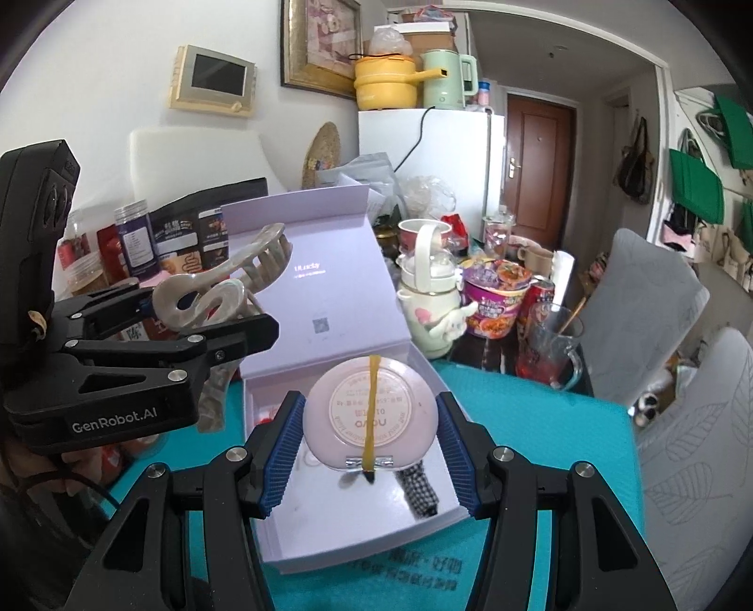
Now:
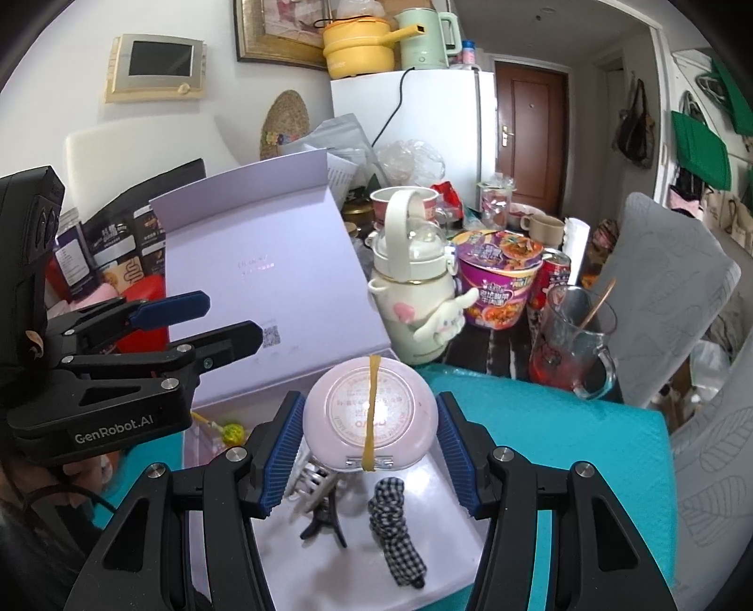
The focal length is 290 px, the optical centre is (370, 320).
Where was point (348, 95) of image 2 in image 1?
[374, 126]
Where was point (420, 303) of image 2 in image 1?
[434, 309]
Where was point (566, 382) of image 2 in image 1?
[545, 378]
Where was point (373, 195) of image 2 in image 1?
[401, 225]
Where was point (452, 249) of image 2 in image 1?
[460, 271]
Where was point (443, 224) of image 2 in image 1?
[452, 251]
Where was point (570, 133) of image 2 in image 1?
[575, 167]
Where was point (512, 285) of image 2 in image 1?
[505, 302]
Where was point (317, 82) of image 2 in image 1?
[347, 111]
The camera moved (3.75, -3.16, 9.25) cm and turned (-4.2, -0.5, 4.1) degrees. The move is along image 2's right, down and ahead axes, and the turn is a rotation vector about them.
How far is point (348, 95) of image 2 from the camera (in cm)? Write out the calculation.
In image 1: (374, 126)
Lens distortion: too large to triangulate
Depth by eye: about 70.2 cm
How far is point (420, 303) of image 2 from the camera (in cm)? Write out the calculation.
In image 1: (434, 309)
Lens distortion: small
With the camera's turn undone = (434, 309) rotated by (4.2, 0.5, -4.1) degrees = (435, 283)
Parallax in y = 283 - 303 = -20 px
Pixels from centre = 283 - 320 = -37 px
Depth = (focal length * move down - pixels from centre * move ahead) / parallax = (290 * (-3.16) - (-37) * 9.25) / (-20) = (-916.4 - (-342.25)) / (-20) = -574.15 / (-20) = 28.7 cm
